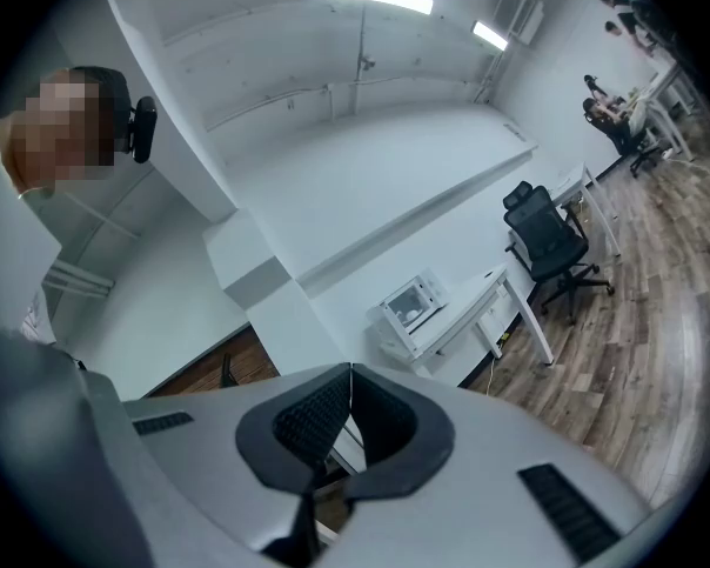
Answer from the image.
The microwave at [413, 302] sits 111.5 centimeters from the camera.
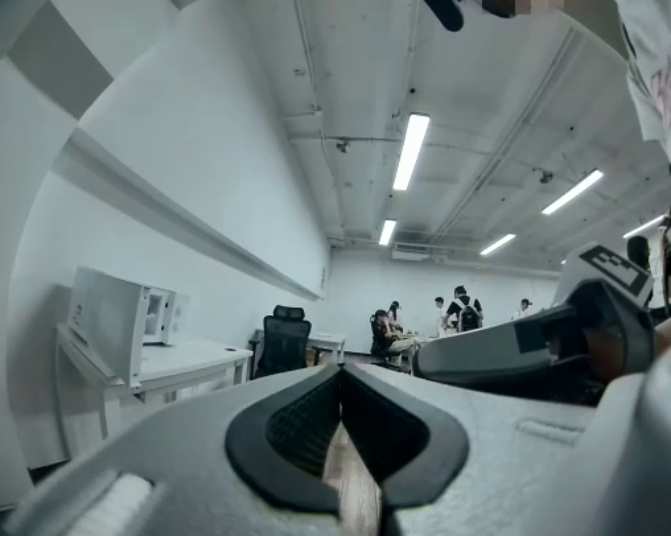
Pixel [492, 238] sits 457.5 centimeters from the camera.
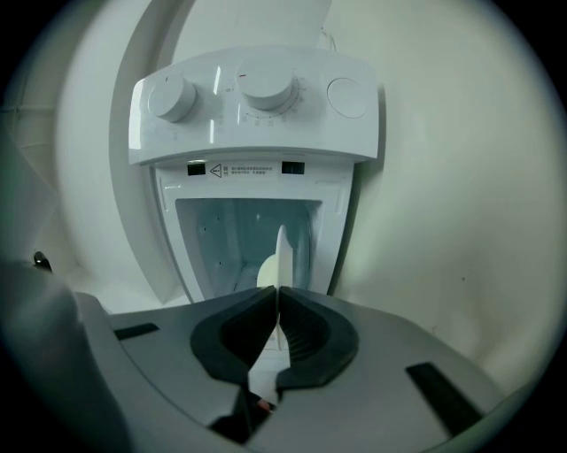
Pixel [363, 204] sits 14.0 centimeters from the camera.
